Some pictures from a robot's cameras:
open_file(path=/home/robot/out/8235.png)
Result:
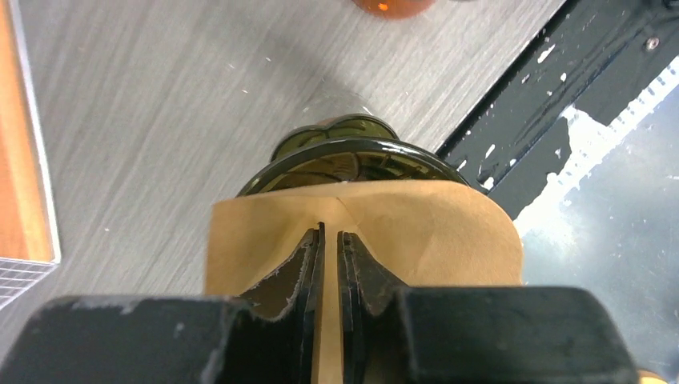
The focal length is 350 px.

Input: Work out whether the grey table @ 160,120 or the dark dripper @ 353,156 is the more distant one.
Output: I think the grey table.
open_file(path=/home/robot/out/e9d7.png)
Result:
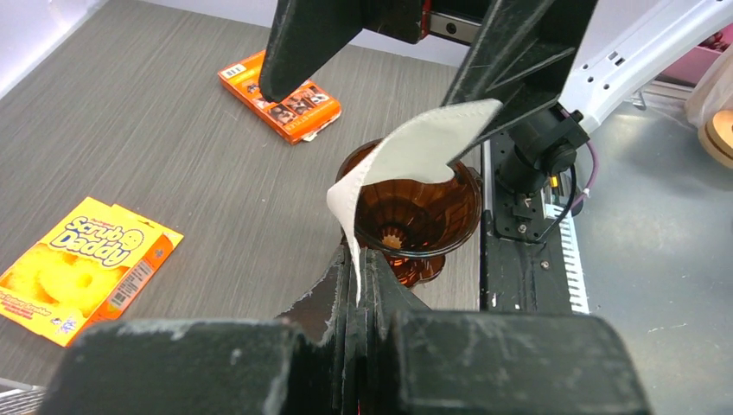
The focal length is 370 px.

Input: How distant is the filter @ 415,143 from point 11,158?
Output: Straight line: 59.7 cm.
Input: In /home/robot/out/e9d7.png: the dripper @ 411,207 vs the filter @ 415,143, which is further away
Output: The more distant is the dripper.
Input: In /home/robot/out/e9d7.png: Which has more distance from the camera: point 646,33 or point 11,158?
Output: Point 11,158 is deeper.
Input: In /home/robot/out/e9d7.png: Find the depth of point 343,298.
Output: The depth is 9.0 cm.
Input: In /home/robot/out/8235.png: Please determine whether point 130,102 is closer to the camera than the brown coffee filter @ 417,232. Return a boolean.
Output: false
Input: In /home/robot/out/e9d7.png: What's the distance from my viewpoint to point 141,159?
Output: 50.4 cm from the camera.
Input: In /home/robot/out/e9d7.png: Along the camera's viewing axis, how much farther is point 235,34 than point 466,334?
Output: By about 64.3 cm.
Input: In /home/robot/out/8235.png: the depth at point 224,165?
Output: Roughly 33.0 cm from the viewpoint.
